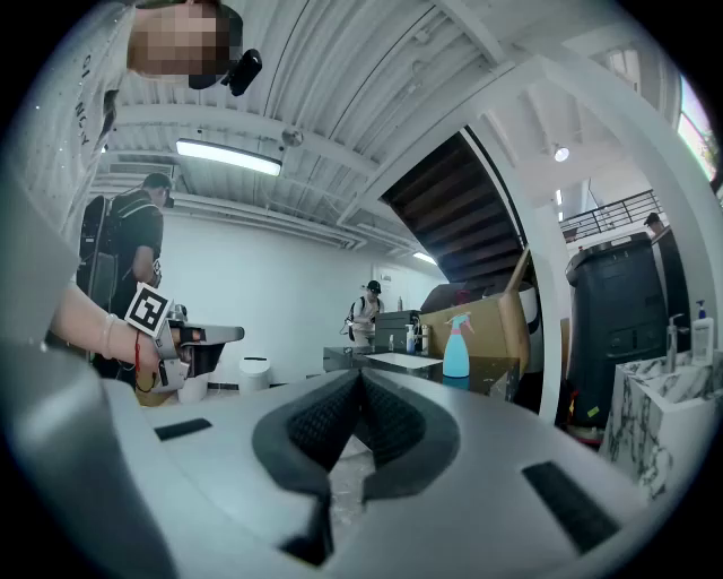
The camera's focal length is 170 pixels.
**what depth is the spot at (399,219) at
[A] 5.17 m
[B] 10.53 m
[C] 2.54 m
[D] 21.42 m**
[C]

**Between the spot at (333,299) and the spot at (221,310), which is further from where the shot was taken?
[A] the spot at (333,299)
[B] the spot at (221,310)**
[A]

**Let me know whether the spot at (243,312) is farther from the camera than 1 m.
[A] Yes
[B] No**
[A]

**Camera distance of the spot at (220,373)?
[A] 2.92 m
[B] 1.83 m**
[B]

